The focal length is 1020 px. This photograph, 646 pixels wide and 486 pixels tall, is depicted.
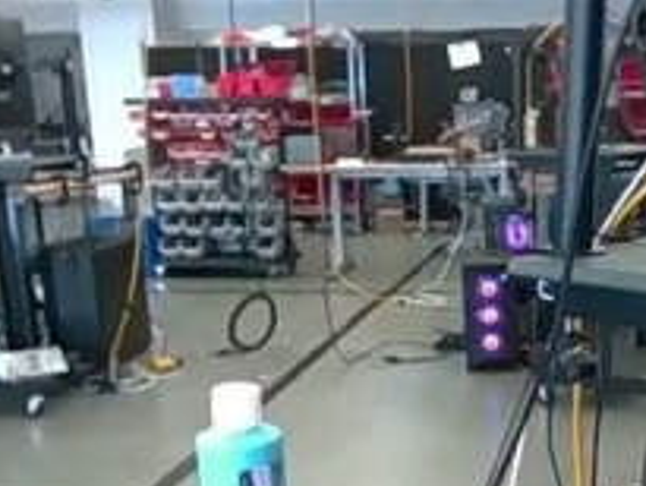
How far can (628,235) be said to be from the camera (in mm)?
1232

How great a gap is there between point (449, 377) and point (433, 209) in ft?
6.662

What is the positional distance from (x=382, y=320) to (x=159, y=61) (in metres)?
1.849

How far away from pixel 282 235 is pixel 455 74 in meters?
1.333

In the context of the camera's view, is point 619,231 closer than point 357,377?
Yes

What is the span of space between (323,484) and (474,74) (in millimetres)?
3030

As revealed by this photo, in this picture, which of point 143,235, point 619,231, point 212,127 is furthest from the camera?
point 212,127

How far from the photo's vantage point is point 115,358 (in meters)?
4.407

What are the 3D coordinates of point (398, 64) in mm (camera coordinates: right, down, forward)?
(429, -945, 5659)

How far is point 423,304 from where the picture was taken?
17.778 feet

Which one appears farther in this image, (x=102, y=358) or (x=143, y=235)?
(x=143, y=235)

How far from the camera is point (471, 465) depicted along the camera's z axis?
3172 mm

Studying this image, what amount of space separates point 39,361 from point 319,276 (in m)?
2.300

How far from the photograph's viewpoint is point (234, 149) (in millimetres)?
5896

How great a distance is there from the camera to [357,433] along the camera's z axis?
3.563 meters

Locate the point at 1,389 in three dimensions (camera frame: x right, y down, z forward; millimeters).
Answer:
(-1187, 568, 4131)

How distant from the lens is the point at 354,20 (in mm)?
5672

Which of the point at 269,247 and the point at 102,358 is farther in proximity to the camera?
the point at 269,247

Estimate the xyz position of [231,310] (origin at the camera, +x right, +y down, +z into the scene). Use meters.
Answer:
(-0.449, 0.362, 5.511)

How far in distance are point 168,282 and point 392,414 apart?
2.702 m

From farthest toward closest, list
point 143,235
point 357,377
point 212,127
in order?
1. point 212,127
2. point 143,235
3. point 357,377

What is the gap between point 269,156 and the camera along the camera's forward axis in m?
5.912

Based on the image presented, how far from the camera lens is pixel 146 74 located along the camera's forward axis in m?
5.772
